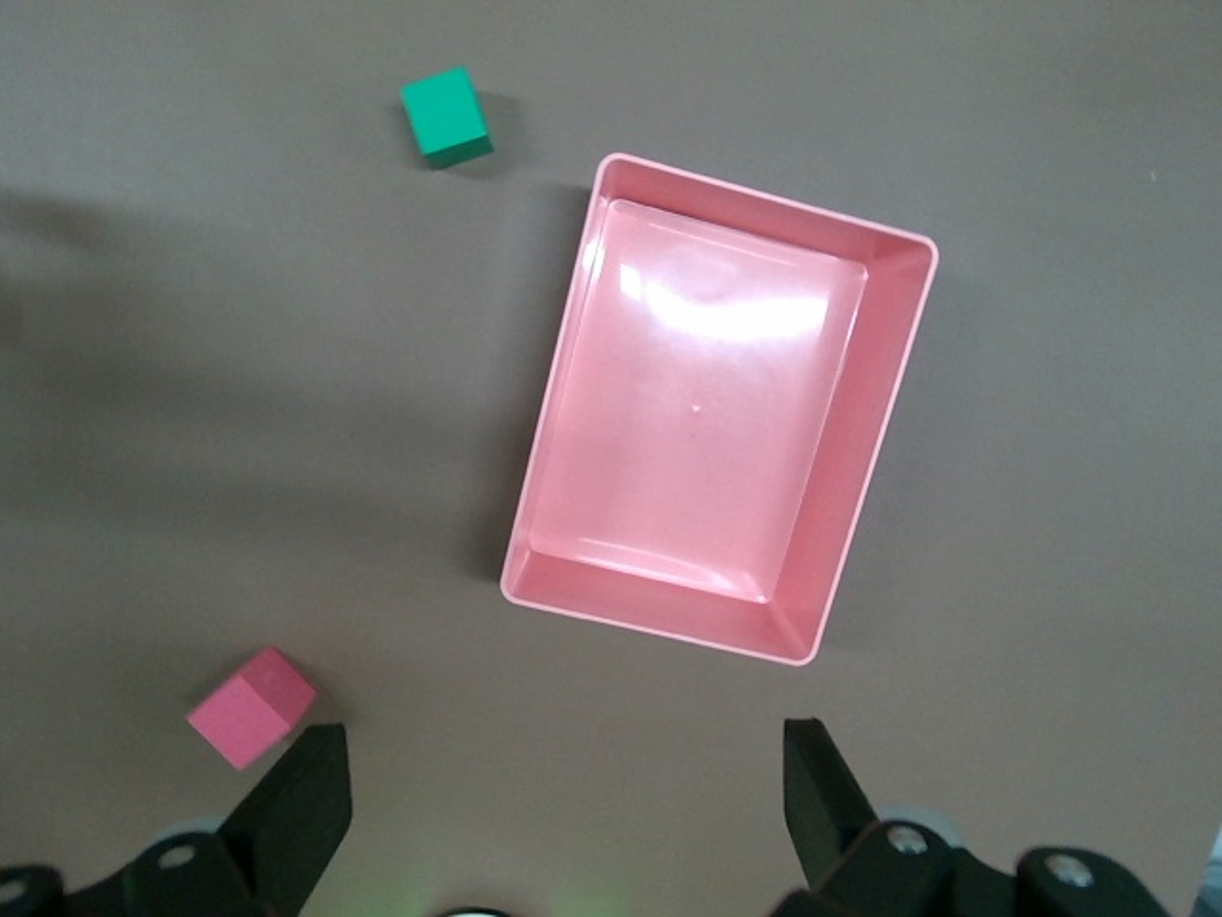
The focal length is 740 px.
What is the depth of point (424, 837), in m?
0.676
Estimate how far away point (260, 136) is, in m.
0.567
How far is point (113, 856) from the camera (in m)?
0.670
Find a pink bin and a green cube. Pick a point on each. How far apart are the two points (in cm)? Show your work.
Pink bin: pixel (739, 325), depth ≈ 60.4 cm
Green cube: pixel (443, 104), depth ≈ 52.2 cm
Offset in the image plane ≈ 26.6 cm
Depth offset = 60.4 - 52.2 = 8.2 cm
Distance = sqrt(offset in the image plane^2 + depth offset^2) = sqrt(26.6^2 + 8.2^2) = 27.8 cm
